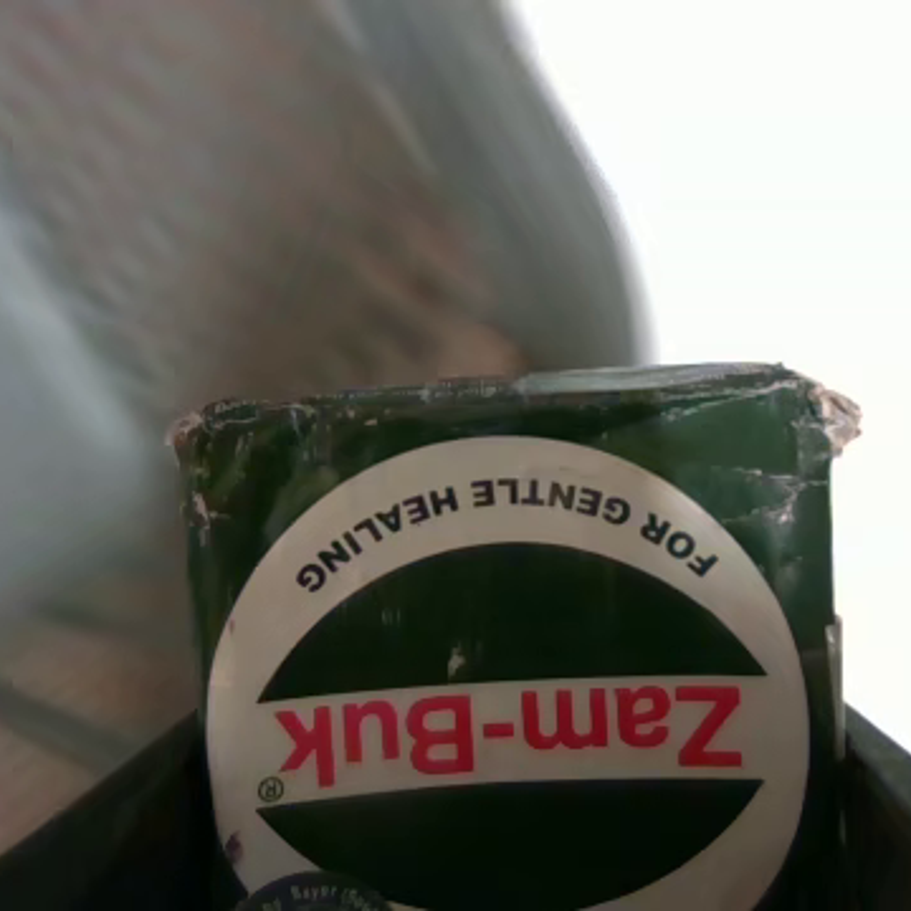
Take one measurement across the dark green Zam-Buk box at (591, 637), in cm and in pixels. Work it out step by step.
Physical size ≈ 5.8 cm
Edge pixels: (201, 637), (836, 637)
Size in pixels = 836 - 201 = 635 px
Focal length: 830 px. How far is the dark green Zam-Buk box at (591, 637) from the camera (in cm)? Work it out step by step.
Distance from the camera = focal length * physical size / size in pixels = 830 * 5.8 / 635 = 7.6 cm
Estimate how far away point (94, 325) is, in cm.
33.5
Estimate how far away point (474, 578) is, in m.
0.075
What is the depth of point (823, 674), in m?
0.074
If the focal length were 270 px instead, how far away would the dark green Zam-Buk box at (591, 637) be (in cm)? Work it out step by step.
Distance from the camera = focal length * physical size / size in pixels = 270 * 5.8 / 635 = 2.5 cm
